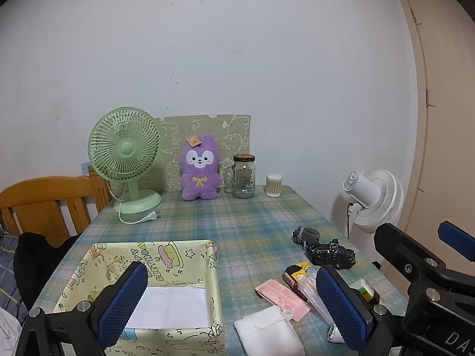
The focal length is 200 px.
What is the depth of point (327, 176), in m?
0.843
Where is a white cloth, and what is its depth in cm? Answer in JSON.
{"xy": [271, 343], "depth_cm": 20.8}
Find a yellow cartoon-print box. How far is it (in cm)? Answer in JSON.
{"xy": [172, 262], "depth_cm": 29.2}
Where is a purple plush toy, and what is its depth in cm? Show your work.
Pixel: (199, 161)
Opposite edges: (199, 144), (201, 197)
Span in the image = √((201 − 199)² + (197 − 144)²) = 53 px
True span ≈ 18.3 cm
Depth = focal length × true span / span in the image = 200 × 18.3 / 53 = 69.1 cm
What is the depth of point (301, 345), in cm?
20.4
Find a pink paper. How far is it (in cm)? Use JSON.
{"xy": [277, 294], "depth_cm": 30.2}
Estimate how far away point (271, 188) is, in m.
0.699
